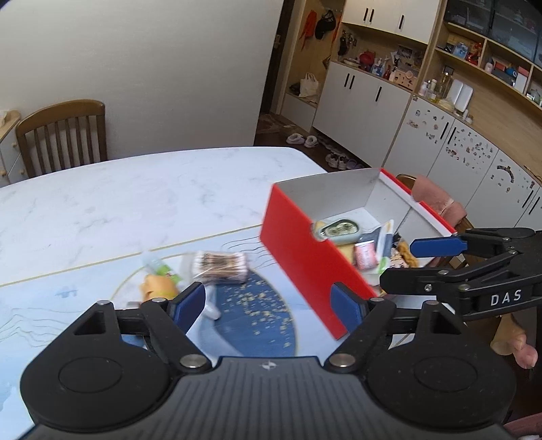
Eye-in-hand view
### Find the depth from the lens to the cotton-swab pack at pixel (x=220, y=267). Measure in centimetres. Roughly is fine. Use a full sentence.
The camera sees the cotton-swab pack at pixel (x=220, y=267) at a depth of 33 centimetres.

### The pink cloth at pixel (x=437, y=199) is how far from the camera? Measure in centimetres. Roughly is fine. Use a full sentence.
The range from the camera to the pink cloth at pixel (x=437, y=199) is 66 centimetres.

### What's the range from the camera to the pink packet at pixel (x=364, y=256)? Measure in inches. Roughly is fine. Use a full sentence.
The z-distance from the camera to the pink packet at pixel (x=364, y=256) is 14 inches.

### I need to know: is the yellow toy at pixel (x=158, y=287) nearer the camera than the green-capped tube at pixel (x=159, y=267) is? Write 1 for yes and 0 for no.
1

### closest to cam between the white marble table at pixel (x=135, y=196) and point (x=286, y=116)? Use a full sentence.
Measured from the camera, the closer of the white marble table at pixel (x=135, y=196) and point (x=286, y=116) is the white marble table at pixel (x=135, y=196).

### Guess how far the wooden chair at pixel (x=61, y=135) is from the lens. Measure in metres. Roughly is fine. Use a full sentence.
From the viewpoint of this photo, the wooden chair at pixel (x=61, y=135) is 0.81 metres away.

